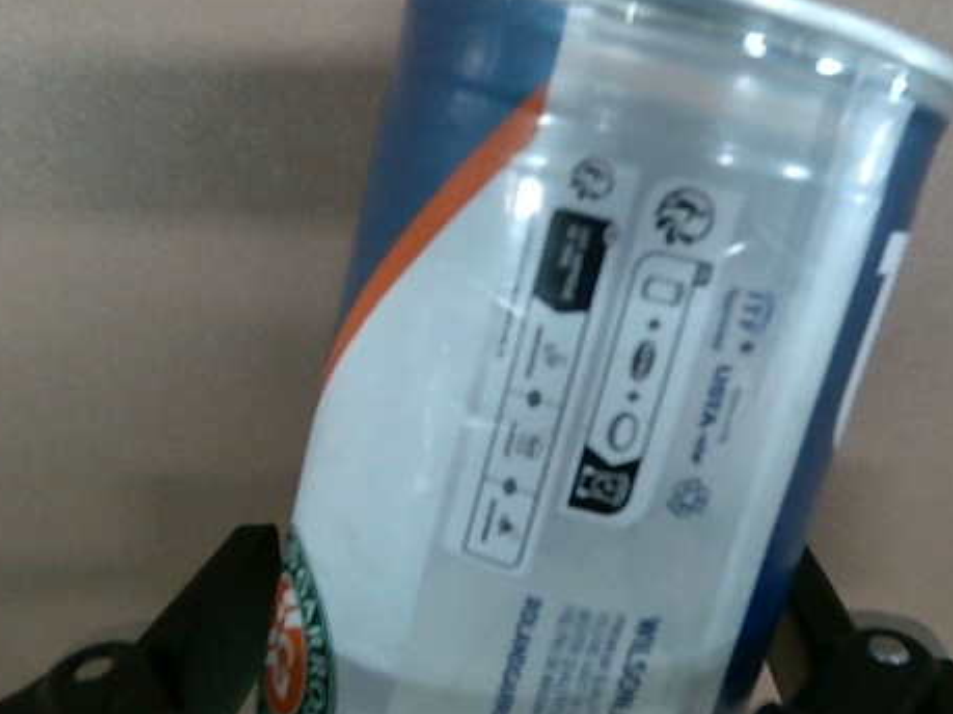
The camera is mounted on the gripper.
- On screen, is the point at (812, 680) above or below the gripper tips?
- below
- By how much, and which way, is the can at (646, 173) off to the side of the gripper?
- right by 1.8 centimeters
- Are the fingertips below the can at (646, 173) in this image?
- yes
